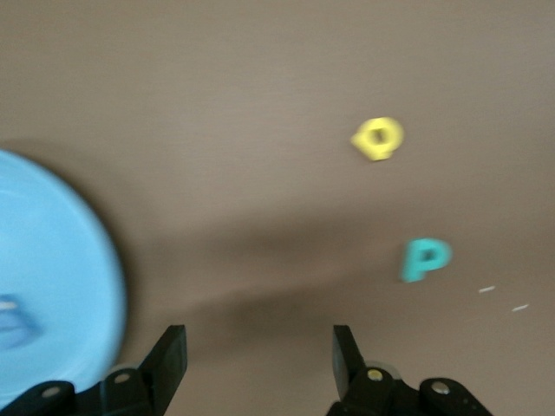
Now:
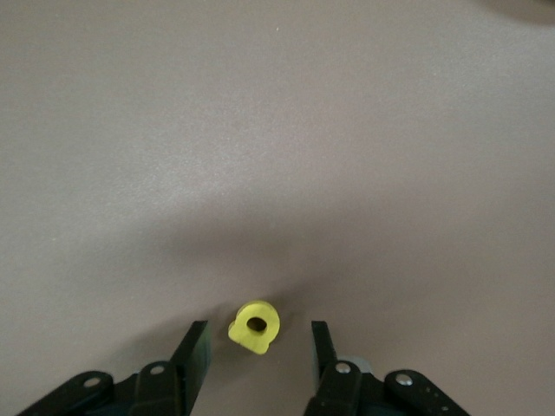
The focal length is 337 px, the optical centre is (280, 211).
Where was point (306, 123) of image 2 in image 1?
out of view
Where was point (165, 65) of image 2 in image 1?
out of view
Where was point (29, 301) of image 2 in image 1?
[209, 92]
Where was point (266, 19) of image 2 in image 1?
out of view
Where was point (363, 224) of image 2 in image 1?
[477, 68]
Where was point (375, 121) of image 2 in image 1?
out of view
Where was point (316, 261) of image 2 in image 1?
[434, 94]
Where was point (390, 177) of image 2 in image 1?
[507, 30]
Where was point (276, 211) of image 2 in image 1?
[406, 47]
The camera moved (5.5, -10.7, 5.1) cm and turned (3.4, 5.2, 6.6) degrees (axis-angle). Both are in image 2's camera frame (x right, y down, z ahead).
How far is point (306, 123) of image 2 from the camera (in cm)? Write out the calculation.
Same point in image 1: out of view, so can't triangulate
Estimated depth ≈ 19.2 cm
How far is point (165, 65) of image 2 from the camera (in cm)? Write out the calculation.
Same point in image 1: out of view, so can't triangulate
Estimated depth ≈ 18.0 cm
